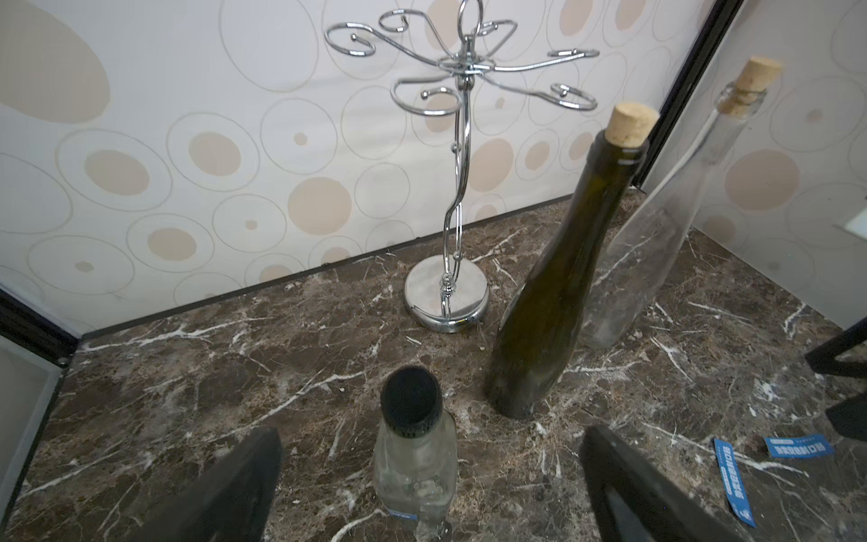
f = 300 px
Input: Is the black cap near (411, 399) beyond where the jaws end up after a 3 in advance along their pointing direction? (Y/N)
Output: N.
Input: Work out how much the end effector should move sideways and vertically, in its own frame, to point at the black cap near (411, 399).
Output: Left 0.3 in and down 0.9 in.
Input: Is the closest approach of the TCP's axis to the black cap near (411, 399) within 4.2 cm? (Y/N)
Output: Y.
